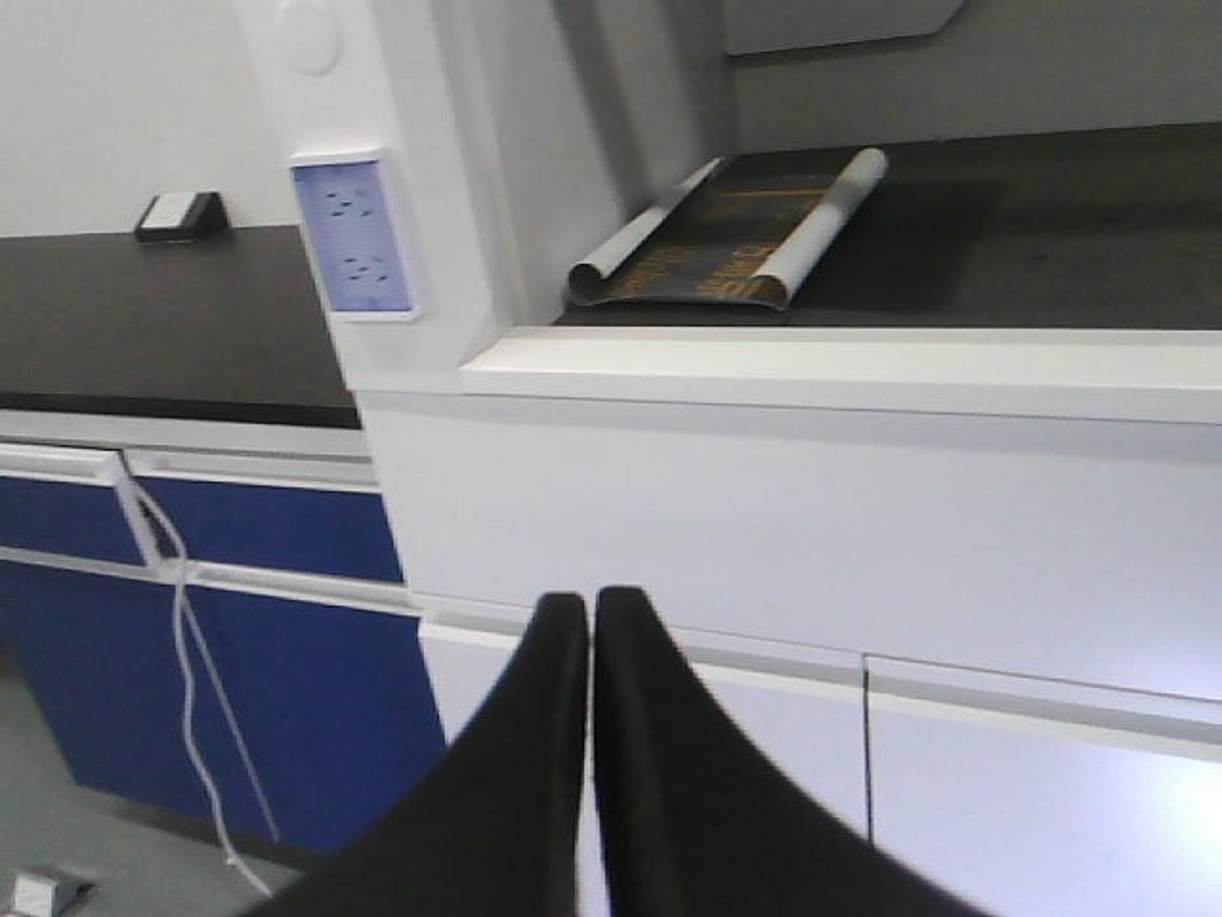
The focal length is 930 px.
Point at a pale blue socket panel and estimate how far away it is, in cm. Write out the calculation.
Position in the image: (354, 237)
Edge pixels: (332, 162), (369, 310)
Size in pixels = √((369 − 332)² + (310 − 162)²) = 153 px
True size ≈ 9.5 cm
Distance = focal length × true size / size in pixels = 930 × 9.5 / 153 = 57.7 cm
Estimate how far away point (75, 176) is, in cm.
168.0
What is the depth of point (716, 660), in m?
0.667
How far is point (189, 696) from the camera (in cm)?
113.4
